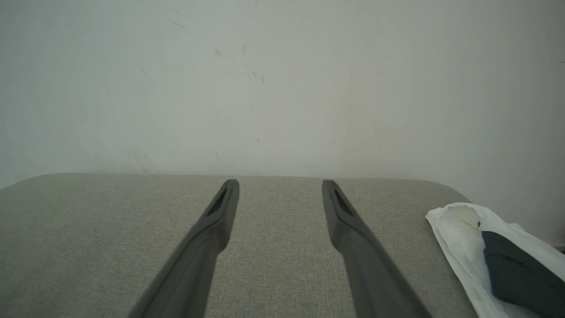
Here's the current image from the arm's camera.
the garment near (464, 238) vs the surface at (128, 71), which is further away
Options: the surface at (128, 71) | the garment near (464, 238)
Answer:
the surface at (128, 71)
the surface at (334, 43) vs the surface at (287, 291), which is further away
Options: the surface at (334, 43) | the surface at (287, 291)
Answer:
the surface at (334, 43)
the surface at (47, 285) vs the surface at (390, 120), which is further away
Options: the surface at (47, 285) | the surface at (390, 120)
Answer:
the surface at (390, 120)
